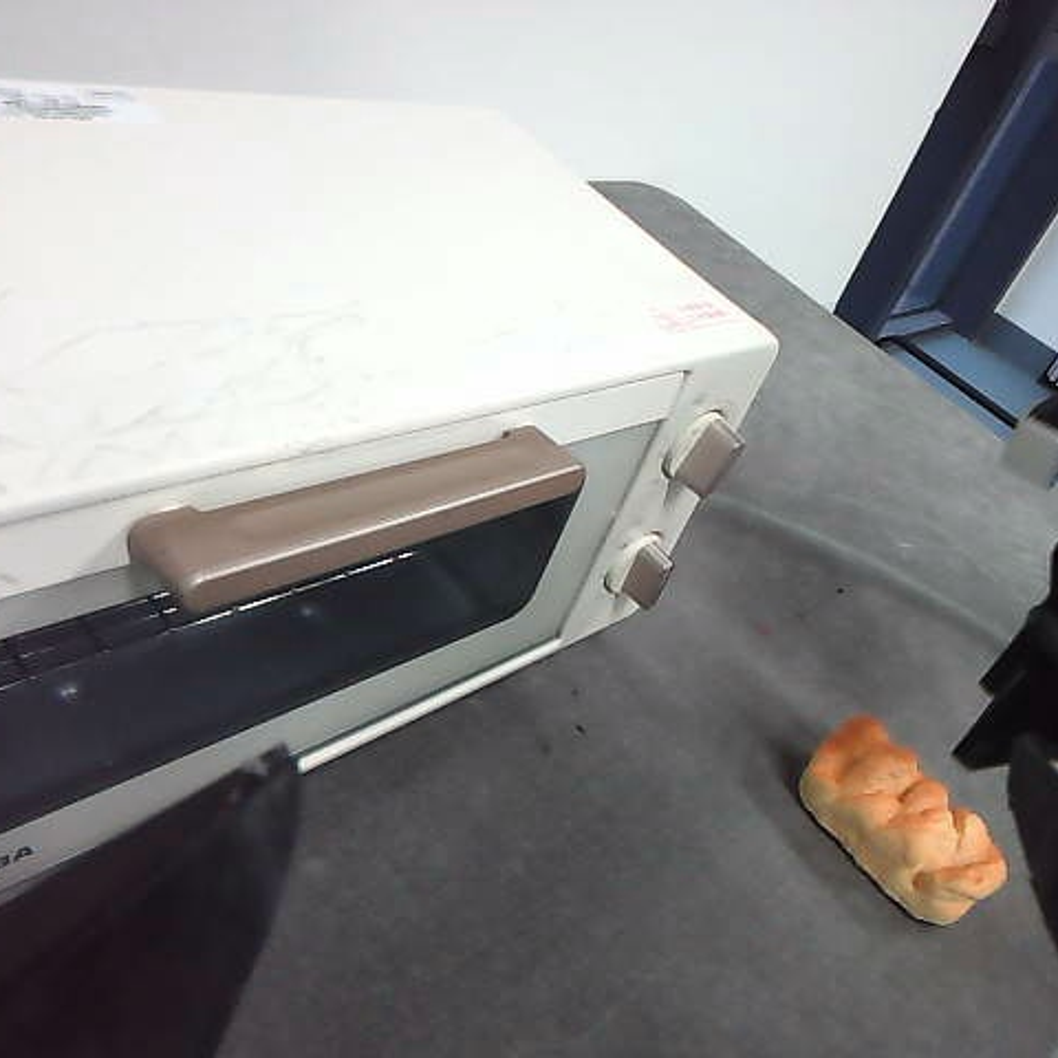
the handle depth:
24.3 centimeters.
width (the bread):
5.7 centimeters.
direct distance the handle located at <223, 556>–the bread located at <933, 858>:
35.6 centimeters.
